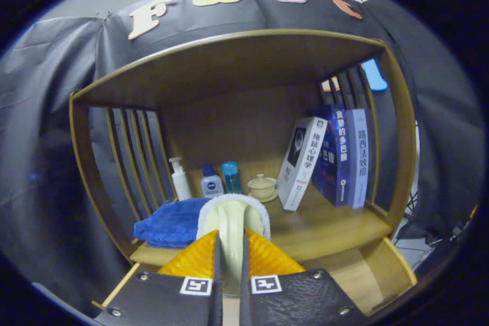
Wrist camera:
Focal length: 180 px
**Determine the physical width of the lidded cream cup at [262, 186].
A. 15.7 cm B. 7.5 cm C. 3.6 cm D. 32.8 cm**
B. 7.5 cm

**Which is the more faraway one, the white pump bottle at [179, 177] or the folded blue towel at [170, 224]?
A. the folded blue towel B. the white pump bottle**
B. the white pump bottle

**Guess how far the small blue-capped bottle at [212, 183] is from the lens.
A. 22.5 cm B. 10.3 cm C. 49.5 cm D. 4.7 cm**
C. 49.5 cm

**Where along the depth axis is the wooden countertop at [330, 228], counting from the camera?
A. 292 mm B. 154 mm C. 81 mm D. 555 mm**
A. 292 mm

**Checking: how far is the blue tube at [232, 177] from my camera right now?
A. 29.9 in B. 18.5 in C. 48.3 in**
B. 18.5 in

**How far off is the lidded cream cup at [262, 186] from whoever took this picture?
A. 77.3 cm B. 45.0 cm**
B. 45.0 cm

